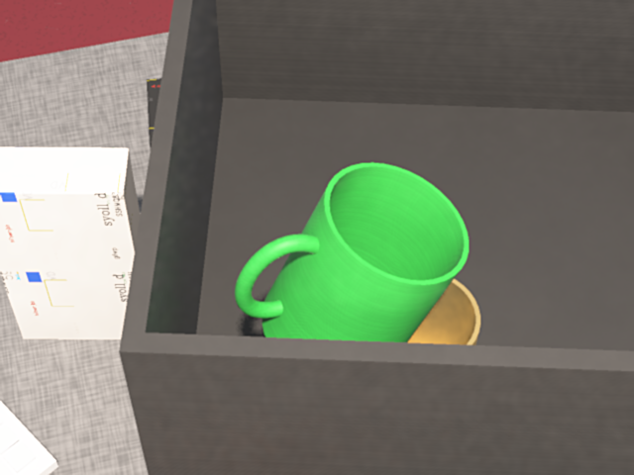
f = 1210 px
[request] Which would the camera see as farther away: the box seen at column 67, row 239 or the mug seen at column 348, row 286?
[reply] Looking at the box seen at column 67, row 239 and the mug seen at column 348, row 286, the one further back is the box.
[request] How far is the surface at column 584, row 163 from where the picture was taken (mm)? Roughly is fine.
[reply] In camera coordinates, the surface at column 584, row 163 has a depth of 1015 mm.
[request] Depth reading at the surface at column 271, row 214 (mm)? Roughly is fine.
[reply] The surface at column 271, row 214 sits 980 mm from the camera.
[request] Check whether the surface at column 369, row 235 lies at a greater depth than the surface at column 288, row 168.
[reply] no
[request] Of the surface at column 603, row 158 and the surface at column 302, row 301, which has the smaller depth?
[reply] Of the two, the surface at column 603, row 158 and the surface at column 302, row 301, the one nearest the camera is the surface at column 302, row 301.
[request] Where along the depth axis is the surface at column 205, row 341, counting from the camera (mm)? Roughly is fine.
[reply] The surface at column 205, row 341 sits 656 mm from the camera.
